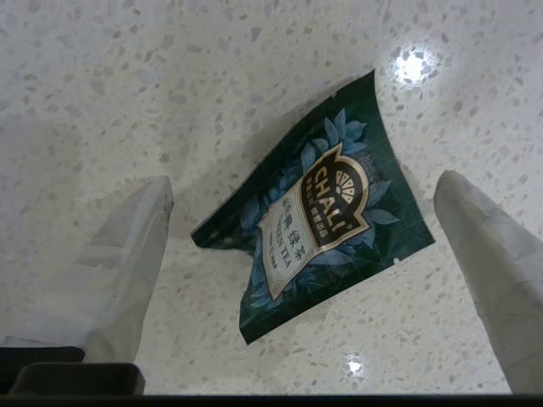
> Compare point (43, 38) with point (348, 303): which one is closer to the camera?
The closer one is point (43, 38).
> What is the depth separation between point (60, 117) and point (491, 76), the farther of the two? A rough figure will do.
That's about 2 cm.
> what is distance of the teal sachet at pixel (318, 211) to the camera
A rough figure will do.
Around 14 cm.
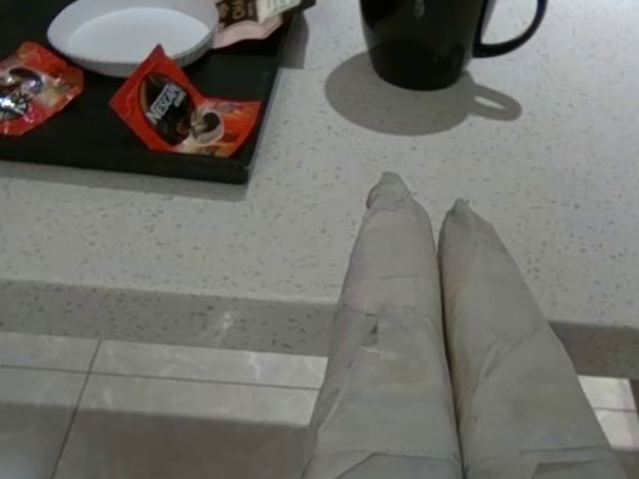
> Compare point (126, 114) with the small white dish at pixel (131, 30): which one is closer to the camera?
The closer one is point (126, 114).
> What is the depth separation between point (155, 87) and the pale sachet at pixel (259, 0), the farther of the two? A rough figure will do.
That's about 9 cm.
> what is distance of point (162, 108) to the camera
A rough figure will do.
Around 40 cm.
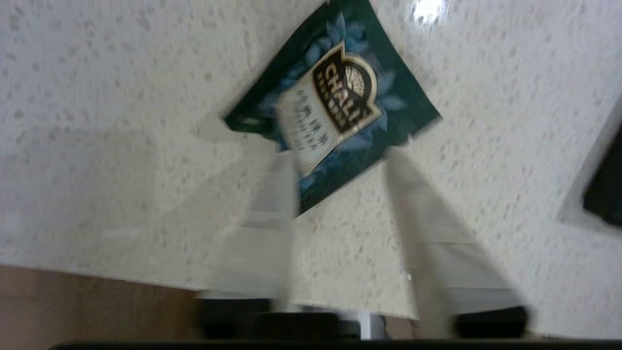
> Compare point (556, 161) with point (256, 98): which one is closer to the camera?
The closer one is point (256, 98).
> What is the depth separation between the dark teal sachet at pixel (335, 102) and point (478, 207), the farther of the two? A rough figure will do.
That's about 4 cm.
> what is distance of point (59, 270) to the camera
A rough figure will do.
Around 16 cm.
